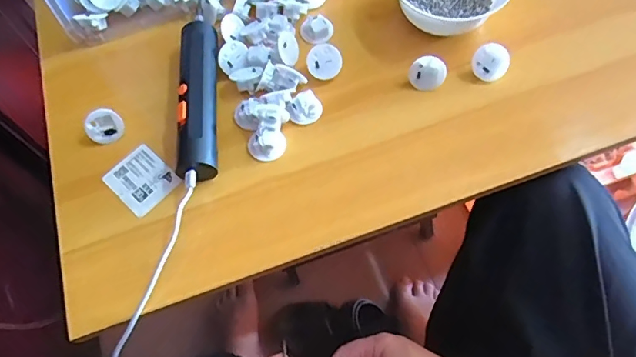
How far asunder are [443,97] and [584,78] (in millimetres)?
140

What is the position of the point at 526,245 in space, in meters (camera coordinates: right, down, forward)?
(0.194, 0.063, 0.453)

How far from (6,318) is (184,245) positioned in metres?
0.35

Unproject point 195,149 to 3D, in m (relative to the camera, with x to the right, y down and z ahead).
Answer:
(-0.103, -0.024, 0.408)

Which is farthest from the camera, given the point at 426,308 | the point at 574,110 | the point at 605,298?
the point at 426,308

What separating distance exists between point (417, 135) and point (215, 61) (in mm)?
201

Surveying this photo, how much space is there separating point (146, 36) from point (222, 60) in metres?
0.11

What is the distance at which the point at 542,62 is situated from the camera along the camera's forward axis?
47.7 cm

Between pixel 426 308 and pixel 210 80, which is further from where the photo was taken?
pixel 426 308

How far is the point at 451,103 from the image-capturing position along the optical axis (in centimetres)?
45.4

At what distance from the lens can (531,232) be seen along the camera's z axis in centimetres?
45.3

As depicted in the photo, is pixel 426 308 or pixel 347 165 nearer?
pixel 347 165

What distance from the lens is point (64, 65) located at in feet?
1.59

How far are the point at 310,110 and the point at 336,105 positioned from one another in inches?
1.12

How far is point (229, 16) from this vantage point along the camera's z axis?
0.48 meters

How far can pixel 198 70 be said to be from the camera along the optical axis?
1.453 ft

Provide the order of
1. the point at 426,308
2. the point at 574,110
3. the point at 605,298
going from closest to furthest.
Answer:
the point at 605,298 → the point at 574,110 → the point at 426,308

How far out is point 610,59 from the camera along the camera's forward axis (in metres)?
0.47

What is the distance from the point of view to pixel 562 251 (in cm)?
43.6

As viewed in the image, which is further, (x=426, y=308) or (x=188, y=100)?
(x=426, y=308)

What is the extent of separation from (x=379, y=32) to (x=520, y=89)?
14.6 centimetres

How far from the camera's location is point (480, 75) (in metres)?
0.46

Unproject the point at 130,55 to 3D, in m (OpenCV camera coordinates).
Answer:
(-0.196, -0.129, 0.506)
